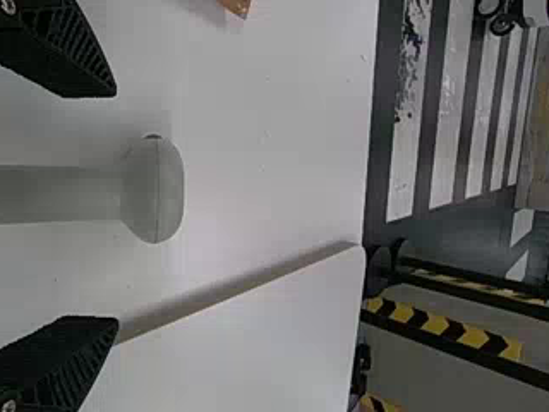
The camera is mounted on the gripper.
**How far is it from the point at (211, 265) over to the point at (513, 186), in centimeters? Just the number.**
600.8

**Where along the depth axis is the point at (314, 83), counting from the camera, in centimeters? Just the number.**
42.2

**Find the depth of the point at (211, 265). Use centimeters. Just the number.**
34.2

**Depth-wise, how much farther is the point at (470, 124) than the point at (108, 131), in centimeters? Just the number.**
320.0

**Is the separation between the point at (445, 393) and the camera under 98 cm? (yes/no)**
No

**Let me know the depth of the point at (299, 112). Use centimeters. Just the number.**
40.8

